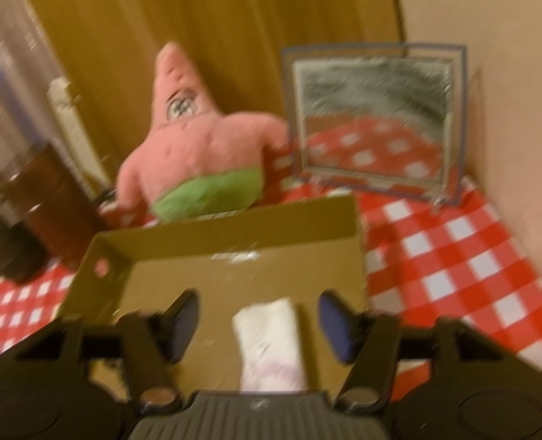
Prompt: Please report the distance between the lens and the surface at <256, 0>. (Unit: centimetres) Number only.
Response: 39.8

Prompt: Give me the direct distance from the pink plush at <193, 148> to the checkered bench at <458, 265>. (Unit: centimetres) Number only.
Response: 31.6

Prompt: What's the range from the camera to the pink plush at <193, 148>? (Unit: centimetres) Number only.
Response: 38.3

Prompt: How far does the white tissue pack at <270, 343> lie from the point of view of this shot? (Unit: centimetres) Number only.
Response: 29.0

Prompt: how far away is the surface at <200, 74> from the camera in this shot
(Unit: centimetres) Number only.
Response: 46.2

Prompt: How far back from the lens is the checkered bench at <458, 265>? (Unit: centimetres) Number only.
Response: 30.9

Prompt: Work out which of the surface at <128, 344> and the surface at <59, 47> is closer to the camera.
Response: surface at <128, 344>

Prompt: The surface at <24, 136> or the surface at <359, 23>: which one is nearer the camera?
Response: surface at <359, 23>

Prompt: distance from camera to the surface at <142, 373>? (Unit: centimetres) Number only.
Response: 6.4

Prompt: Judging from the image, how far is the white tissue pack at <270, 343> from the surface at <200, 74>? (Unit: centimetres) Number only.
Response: 37.8

